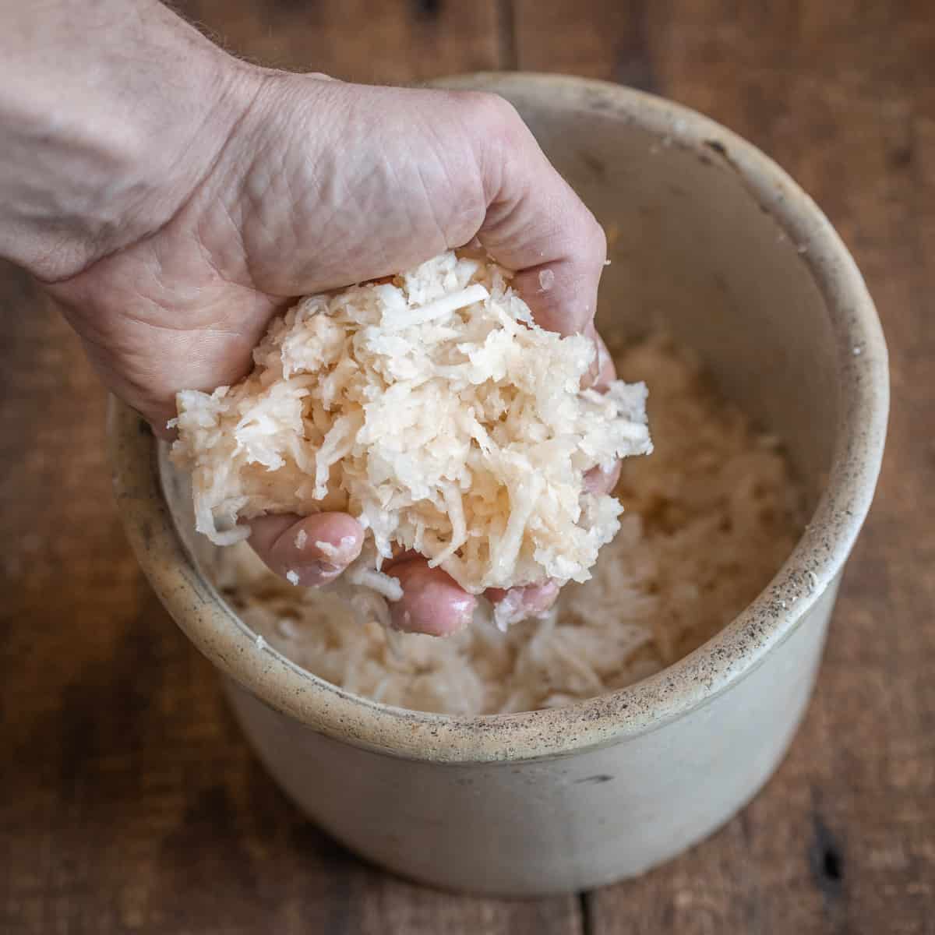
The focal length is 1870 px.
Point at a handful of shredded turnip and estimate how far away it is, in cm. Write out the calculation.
Pixel: (420, 428)
Edge pixels: (177, 402), (648, 450)
Size in pixels = √((648 - 177)² + (450 - 402)²) = 473 px
Real size ≈ 11.7 cm
Distance = focal length · real size / size in pixels = 1870 · 11.7 / 473 = 46.3 cm
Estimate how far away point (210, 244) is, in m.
0.472
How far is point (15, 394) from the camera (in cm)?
66.0
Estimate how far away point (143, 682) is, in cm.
60.9
